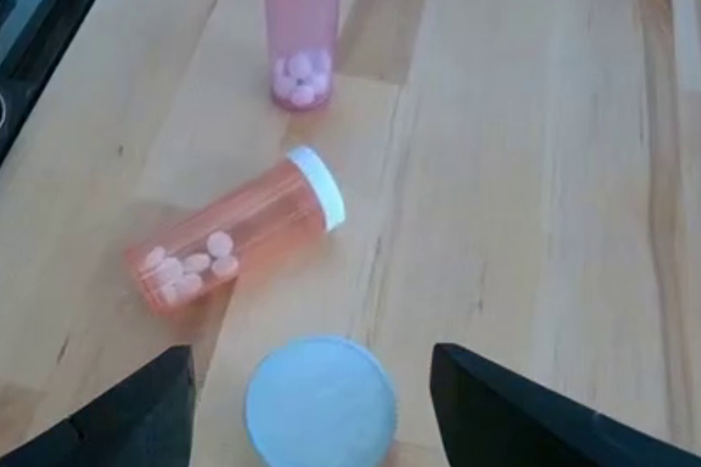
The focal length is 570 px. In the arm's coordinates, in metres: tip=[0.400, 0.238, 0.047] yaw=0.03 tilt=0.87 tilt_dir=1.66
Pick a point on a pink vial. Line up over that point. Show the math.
Pink vial: pixel (301, 27)
Where the gripper would land: (322, 365)
Offset right in the image ≈ -0.001 m
Offset up in the image ≈ 0.110 m
Image right, in the arm's axes = (cos(yaw), sin(yaw)) = (cos(0.03), sin(0.03)) = (1.000, 0.030)
Image up, in the arm's axes = (-sin(yaw), cos(yaw)) = (-0.030, 1.000)
Move = offset right · image right + offset up · image up = -0.001 · (1.000, 0.030) + 0.110 · (-0.030, 1.000) = (-0.004, 0.110) m
New position = tip + move = (0.400, 0.238) + (-0.004, 0.110) = (0.396, 0.348) m
Length of the move = √((-0.004)² + 0.110²) = 0.110 m
Lined up before moving (within 0.02 m)? 0.110 ≥ 0.02, so no
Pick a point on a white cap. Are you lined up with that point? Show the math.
White cap: pixel (322, 413)
Where the gripper would land: (322, 365)
Offset right in the image ≈ 0.000 m
Offset up in the image ≈ -0.011 m
Image right, in the arm's axes = (cos(yaw), sin(yaw)) = (cos(0.03), sin(0.03)) = (1.000, 0.030)
Image up, in the arm's axes = (-sin(yaw), cos(yaw)) = (-0.030, 1.000)
Move = offset right · image right + offset up · image up = 0.000 · (1.000, 0.030) + (-0.011) · (-0.030, 1.000) = (0.000, -0.011) m
New position = tip + move = (0.400, 0.238) + (0.000, -0.011) = (0.400, 0.227) m
Length of the move = √(0.000² + (-0.011)²) = 0.011 m
Lined up (within 0.02 m)? 0.011 < 0.02, so yes
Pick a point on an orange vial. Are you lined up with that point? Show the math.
Orange vial: pixel (231, 243)
Where the gripper would land: (322, 365)
Offset right in the image ≈ -0.023 m
Offset up in the image ≈ 0.053 m
Image right, in the arm's axes = (cos(yaw), sin(yaw)) = (cos(0.03), sin(0.03)) = (1.000, 0.030)
Image up, in the arm's axes = (-sin(yaw), cos(yaw)) = (-0.030, 1.000)
Move = offset right · image right + offset up · image up = -0.023 · (1.000, 0.030) + 0.053 · (-0.030, 1.000) = (-0.025, 0.052) m
New position = tip + move = (0.400, 0.238) + (-0.025, 0.052) = (0.375, 0.290) m
Length of the move = √((-0.025)² + 0.052²) = 0.058 m
Lined up (within 0.02 m)? 0.058 ≥ 0.02, so no
